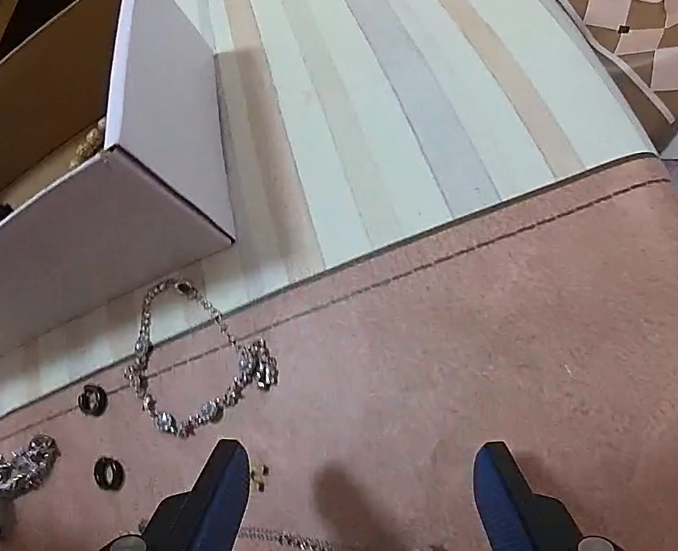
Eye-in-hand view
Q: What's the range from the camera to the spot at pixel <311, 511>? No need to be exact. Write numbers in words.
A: fourteen centimetres
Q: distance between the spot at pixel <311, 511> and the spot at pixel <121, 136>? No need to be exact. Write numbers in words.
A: twelve centimetres
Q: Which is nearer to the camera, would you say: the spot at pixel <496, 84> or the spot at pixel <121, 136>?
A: the spot at pixel <121, 136>
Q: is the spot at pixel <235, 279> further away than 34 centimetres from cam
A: no
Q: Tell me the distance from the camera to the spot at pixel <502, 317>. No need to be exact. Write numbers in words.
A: fourteen centimetres
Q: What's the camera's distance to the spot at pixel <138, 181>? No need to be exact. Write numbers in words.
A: fourteen centimetres
